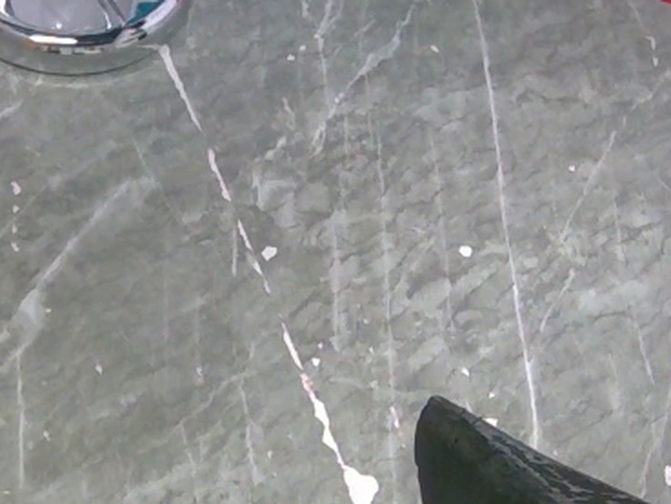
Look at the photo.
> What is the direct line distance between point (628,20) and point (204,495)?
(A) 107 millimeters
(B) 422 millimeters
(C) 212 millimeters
(B)
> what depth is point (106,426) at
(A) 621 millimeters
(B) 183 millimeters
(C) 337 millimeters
(C)
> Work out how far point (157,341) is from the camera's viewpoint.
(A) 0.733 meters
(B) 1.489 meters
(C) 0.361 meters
(C)
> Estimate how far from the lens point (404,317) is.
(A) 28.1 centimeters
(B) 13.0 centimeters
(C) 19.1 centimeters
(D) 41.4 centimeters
(D)
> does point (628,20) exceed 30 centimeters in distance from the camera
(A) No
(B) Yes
(B)
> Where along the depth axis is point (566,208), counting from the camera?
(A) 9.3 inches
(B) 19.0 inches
(B)
